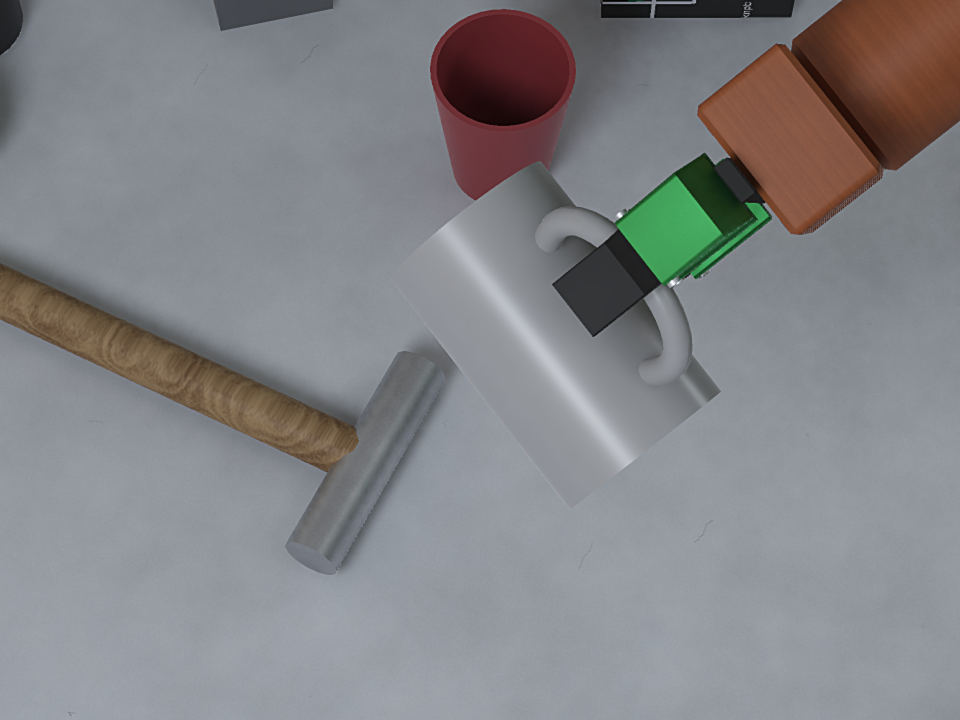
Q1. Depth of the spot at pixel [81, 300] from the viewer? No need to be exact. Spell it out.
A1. one hundred twenty-three centimetres

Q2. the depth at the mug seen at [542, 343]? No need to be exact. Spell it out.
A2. eighty-seven centimetres

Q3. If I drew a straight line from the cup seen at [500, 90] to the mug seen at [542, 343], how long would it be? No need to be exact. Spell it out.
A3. forty-two centimetres

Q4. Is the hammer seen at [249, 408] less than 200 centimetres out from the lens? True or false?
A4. true

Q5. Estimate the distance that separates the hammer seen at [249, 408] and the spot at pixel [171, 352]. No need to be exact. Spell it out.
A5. five centimetres

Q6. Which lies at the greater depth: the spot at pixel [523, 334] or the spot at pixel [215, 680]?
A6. the spot at pixel [215, 680]

